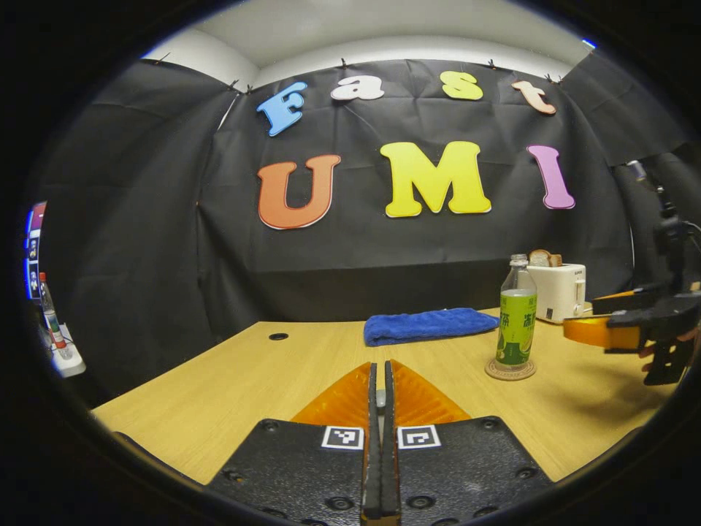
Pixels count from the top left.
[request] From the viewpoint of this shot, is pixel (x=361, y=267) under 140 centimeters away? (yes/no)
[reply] Yes
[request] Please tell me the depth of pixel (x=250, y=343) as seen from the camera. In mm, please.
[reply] 505 millimeters
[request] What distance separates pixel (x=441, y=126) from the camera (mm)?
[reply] 634 millimeters
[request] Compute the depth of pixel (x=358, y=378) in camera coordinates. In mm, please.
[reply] 122 millimeters
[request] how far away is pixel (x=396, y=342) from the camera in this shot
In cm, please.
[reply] 47.0 centimeters
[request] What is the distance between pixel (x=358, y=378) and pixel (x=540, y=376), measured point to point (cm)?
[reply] 30.2 centimeters
